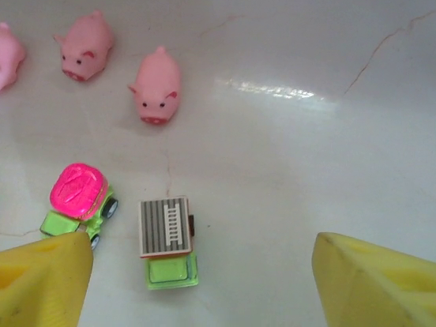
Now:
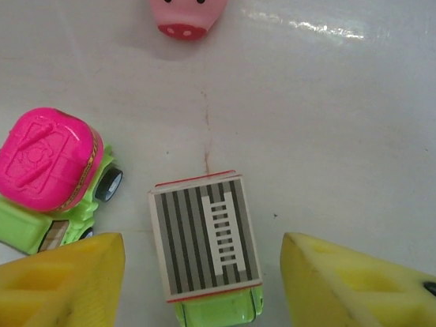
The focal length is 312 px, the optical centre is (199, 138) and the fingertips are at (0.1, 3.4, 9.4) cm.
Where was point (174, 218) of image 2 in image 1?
[149, 214]
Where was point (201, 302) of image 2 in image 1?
[158, 260]
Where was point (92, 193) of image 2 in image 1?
[100, 211]
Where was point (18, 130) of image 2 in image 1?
[64, 174]
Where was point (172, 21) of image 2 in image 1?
[147, 116]
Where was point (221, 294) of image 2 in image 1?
[168, 256]
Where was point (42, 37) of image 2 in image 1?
[73, 124]
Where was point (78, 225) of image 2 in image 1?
[91, 230]
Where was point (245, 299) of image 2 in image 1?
[182, 264]
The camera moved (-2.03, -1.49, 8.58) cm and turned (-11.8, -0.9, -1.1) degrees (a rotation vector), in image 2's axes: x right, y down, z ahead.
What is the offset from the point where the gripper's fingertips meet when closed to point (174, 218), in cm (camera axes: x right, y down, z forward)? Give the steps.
Match in image 1: (149, 214)
Lens distortion: small
Without the rotation = (149, 214) rotated by (11.8, 0.9, 1.1) degrees = (155, 147)
Parallax in y = 147 − 218 = -71 px
Pixels from centre = 147 − 138 = 9 px
Depth = (focal length × move down − pixels from centre × move ahead) ÷ parallax = (312 × (-1.49) − 9 × 8.58) ÷ (-71) = (-464.88 − 77.22) ÷ (-71) = -542.1 ÷ (-71) = 7.6 cm
Right of the camera = (x − centre x) × depth ÷ focal length = (174 − 199) × 7.6 ÷ 312 = -0.6 cm
Down from the camera = (y − centre y) × depth ÷ focal length = (218 − 138) × 7.6 ÷ 312 = 1.9 cm
Offset = (right, down, depth) − fingertips = (-0.6, 1.9, 7.6) − (0.1, 3.4, 9.4) = (-0.7, -1.5, -1.8) cm
Would the fingertips close on that exact spot? no
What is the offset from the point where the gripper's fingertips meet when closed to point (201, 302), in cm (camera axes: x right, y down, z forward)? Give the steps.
Match in image 1: (158, 260)
Lens distortion: small
Without the rotation = (158, 260) rotated by (11.8, 0.9, 1.1) degrees = (164, 190)
Parallax in y = 190 − 302 = -112 px
Pixels from centre = 190 − 138 = 52 px
Depth = (focal length × move down − pixels from centre × move ahead) ÷ parallax = (312 × (-1.49) − 52 × 8.58) ÷ (-112) = (-464.88 − 446.16) ÷ (-112) = -911.04 ÷ (-112) = 8.1 cm
Right of the camera = (x − centre x) × depth ÷ focal length = (201 − 199) × 8.1 ÷ 312 = 0.1 cm
Down from the camera = (y − centre y) × depth ÷ focal length = (302 − 138) × 8.1 ÷ 312 = 4.3 cm
Offset = (right, down, depth) − fingertips = (0.1, 4.3, 8.1) − (0.1, 3.4, 9.4) = (0.0, 0.9, -1.3) cm
Would the fingertips close on that exact spot? yes
